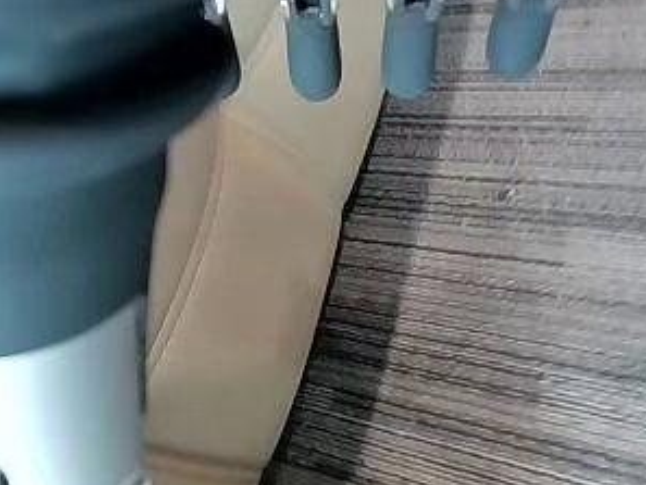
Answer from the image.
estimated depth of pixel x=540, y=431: 16 inches
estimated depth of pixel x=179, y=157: 12 inches
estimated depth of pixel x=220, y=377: 14 inches
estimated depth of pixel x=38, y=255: 2 inches
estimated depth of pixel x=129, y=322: 3 inches
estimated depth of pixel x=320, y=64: 7 inches
